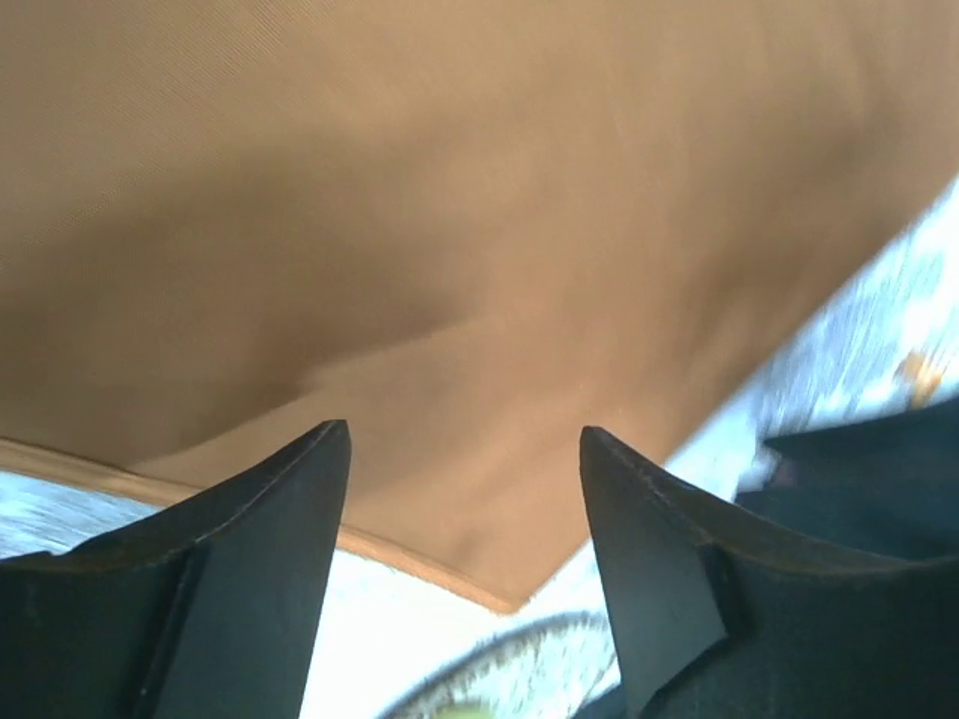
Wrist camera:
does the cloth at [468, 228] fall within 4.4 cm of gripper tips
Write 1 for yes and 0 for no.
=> 0
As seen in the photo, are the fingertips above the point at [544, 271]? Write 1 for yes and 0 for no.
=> 0
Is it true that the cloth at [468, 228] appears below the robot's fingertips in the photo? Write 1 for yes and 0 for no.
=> 0
